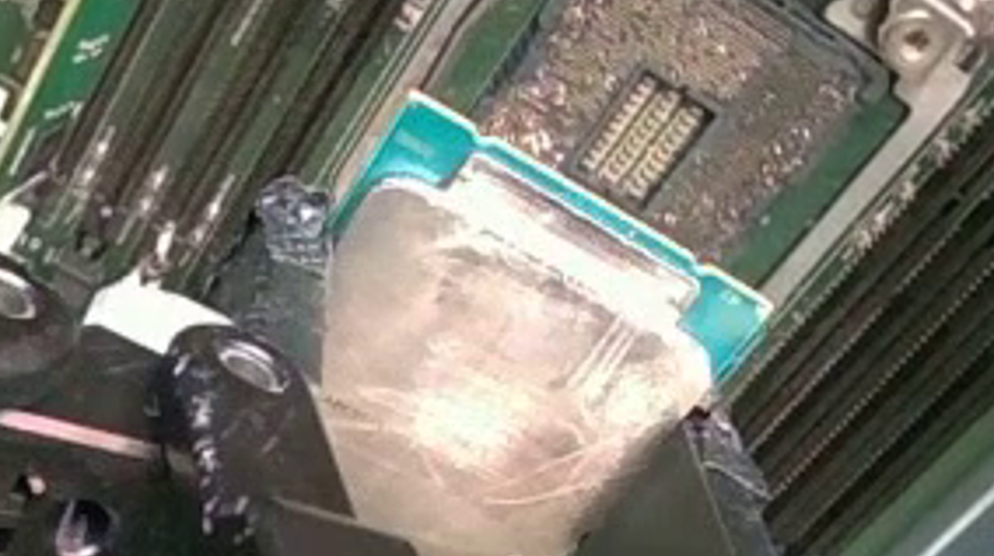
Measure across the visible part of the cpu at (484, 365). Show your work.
Physical size ≈ 3.9 cm
Endpoints: (326, 269), (634, 456)
Size in the image = sqrt((634 - 326)^2 + (456 - 269)^2) = 360 px
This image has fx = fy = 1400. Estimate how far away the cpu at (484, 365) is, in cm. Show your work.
Distance = focal length * physical size / size in the image = 1400 * 3.9 / 360 = 15.2 cm
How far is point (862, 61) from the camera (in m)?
0.209
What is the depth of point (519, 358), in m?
0.144
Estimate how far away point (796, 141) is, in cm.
21.8
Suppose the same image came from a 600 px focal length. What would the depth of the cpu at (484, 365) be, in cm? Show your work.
Distance = focal length * physical size / size in the image = 600 * 3.9 / 360 = 6.5 cm
